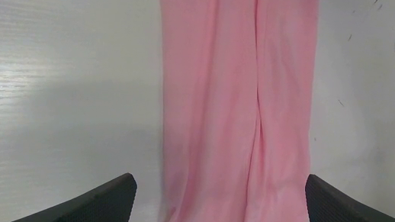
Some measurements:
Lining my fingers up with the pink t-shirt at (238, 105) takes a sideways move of 14 mm right.
